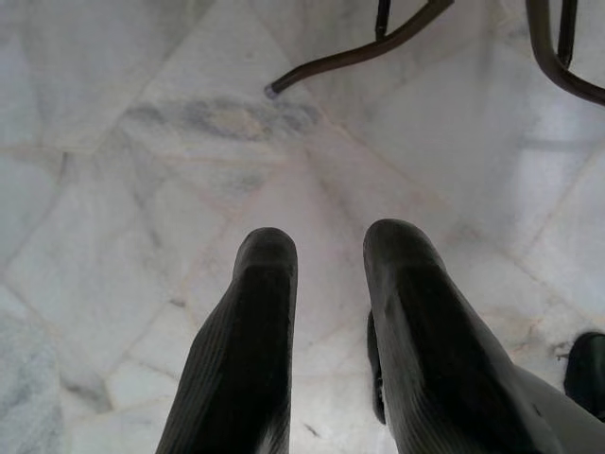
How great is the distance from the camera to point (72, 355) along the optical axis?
2.408ft

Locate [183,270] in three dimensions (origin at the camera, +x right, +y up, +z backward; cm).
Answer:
(-21.9, -7.6, -71.3)

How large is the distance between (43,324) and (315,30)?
747 mm

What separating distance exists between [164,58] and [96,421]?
697mm

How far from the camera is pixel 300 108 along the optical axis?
711mm

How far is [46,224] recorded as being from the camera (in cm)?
77.2

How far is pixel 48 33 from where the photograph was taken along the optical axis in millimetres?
849

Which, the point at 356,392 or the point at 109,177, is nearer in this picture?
the point at 356,392

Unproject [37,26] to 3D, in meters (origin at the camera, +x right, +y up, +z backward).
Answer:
(-0.577, 0.434, -0.855)

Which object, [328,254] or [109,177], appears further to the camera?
[109,177]

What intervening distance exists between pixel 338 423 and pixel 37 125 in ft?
2.722

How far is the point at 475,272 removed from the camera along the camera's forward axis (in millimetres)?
640

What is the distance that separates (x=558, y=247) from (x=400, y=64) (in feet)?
1.308

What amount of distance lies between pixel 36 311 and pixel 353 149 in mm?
668

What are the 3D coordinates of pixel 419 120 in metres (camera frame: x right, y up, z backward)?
(0.196, 0.184, -0.676)

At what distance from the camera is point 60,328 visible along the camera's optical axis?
742 millimetres

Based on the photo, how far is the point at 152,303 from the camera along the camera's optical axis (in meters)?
0.717

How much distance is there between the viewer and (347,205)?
67.8 centimetres

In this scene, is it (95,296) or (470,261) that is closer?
(470,261)

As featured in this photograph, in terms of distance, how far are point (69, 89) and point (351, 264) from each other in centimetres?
68.4

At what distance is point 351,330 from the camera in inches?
25.90
